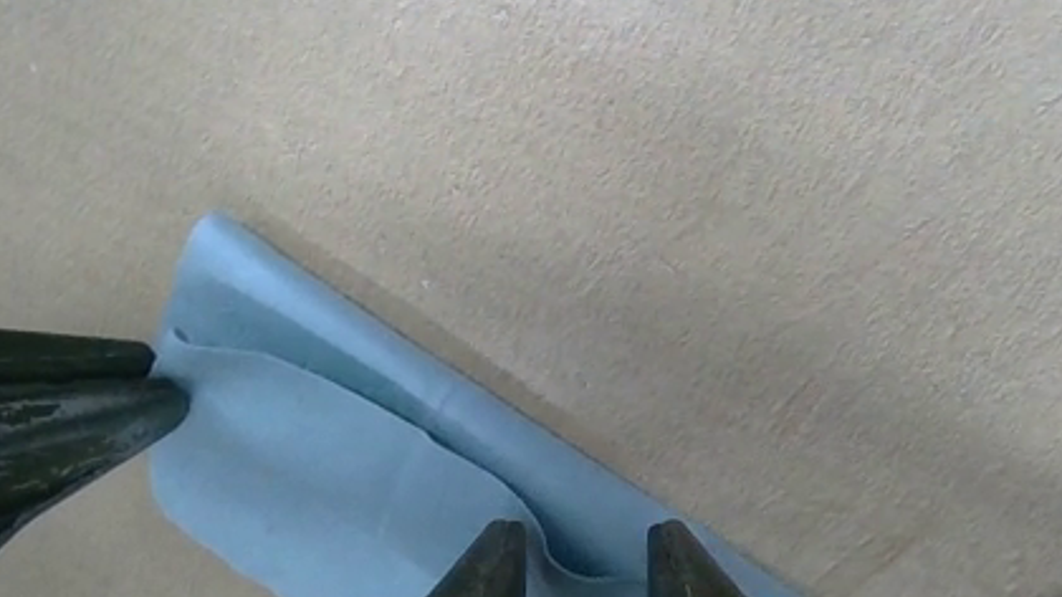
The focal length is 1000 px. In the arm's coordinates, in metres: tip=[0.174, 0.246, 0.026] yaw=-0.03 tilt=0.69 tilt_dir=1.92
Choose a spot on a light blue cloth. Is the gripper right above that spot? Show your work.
Light blue cloth: pixel (337, 461)
Going straight down, the gripper lands at: (609, 513)
Offset right in the picture ≈ -0.046 m
Offset up in the picture ≈ 0.007 m
Picture right, in the arm's axes = (cos(yaw), sin(yaw)) = (cos(-0.03), sin(-0.03)) = (1.000, -0.030)
Picture up, in the arm's axes = (-sin(yaw), cos(yaw)) = (0.030, 1.000)
Move = offset right × picture right + offset up × picture up = -0.046 × (1.000, -0.030) + 0.007 × (0.030, 1.000) = (-0.046, 0.008) m
New position = tip + move = (0.174, 0.246) + (-0.046, 0.008) = (0.128, 0.254) m
Length of the move = √((-0.046)² + 0.008²) = 0.047 m
Lined up (within 0.02 m)? 0.047 ≥ 0.02, so no
